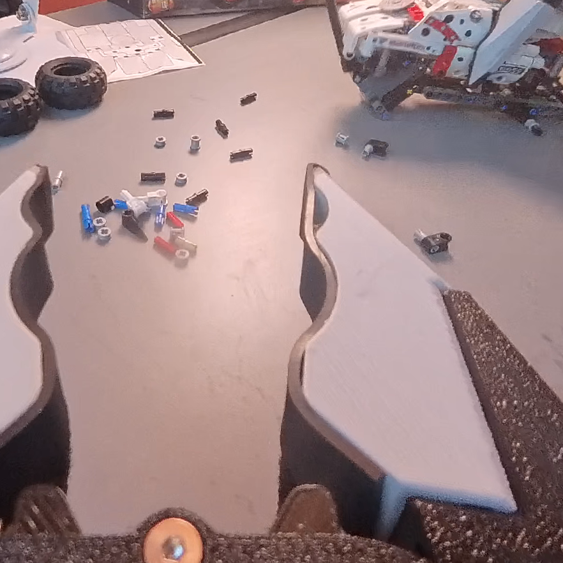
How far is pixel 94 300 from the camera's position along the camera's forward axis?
0.245 meters

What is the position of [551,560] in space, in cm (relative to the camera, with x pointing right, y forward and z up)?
(2.8, 6.6, -2.9)

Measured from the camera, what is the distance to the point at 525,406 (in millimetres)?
82

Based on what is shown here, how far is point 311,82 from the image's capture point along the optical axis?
0.453m

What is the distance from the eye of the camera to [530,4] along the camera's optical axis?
13.44 inches

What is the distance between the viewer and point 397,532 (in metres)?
0.072

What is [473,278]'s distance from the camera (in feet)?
0.976

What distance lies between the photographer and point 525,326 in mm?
279

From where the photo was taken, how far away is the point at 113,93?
1.302ft

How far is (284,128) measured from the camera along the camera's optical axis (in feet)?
1.276
